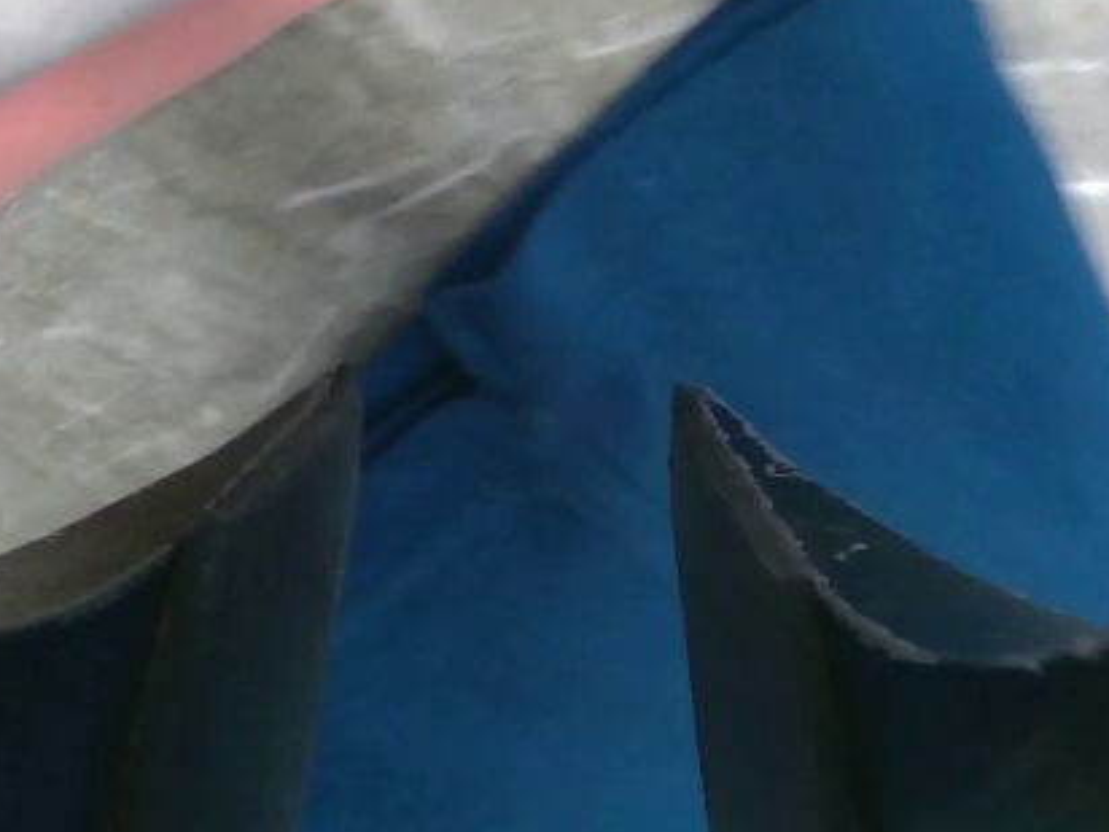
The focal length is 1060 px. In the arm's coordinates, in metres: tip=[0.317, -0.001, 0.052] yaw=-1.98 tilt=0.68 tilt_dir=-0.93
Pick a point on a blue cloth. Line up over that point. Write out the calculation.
Blue cloth: pixel (814, 224)
Spot straight below the gripper: (442, 320)
Error right in the image ≈ 0.072 m
Error up in the image ≈ 0.012 m
Image right, in the arm's axes = (cos(yaw), sin(yaw)) = (cos(-1.98), sin(-1.98)) = (-0.398, -0.917)
Image up, in the arm's axes = (-sin(yaw), cos(yaw)) = (0.917, -0.398)
Move = error right · image right + error up · image up = 0.072 · (-0.398, -0.917) + 0.012 · (0.917, -0.398) = (-0.018, -0.071) m
Goal = tip + move = (0.317, -0.001) + (-0.018, -0.071) = (0.299, -0.072) m
Distance to move = √((-0.018)² + (-0.071)²) = 0.073 m
Lined up before moving (within 0.02 m)? 0.073 ≥ 0.02, so no
